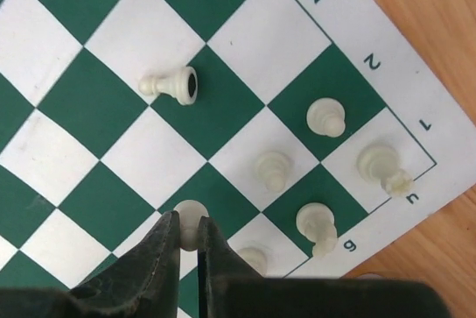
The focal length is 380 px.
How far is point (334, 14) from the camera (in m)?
0.150
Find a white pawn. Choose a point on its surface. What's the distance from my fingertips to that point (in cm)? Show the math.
Where the fingertips would meet: pixel (189, 222), depth ≈ 14.9 cm
White pawn: pixel (178, 84), depth ≈ 15.3 cm
Forward = object depth - fingertip depth = 15.3 - 14.9 = 0.4 cm
Right of the fingertips ≈ -0.4 cm
Down from the fingertips ≈ -5.5 cm
Straight-line distance = √(forward² + right² + down²) = √(0.4² + (-0.4)² + (-5.5)²) = 5.5 cm
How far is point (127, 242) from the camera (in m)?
0.198
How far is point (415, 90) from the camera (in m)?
0.159
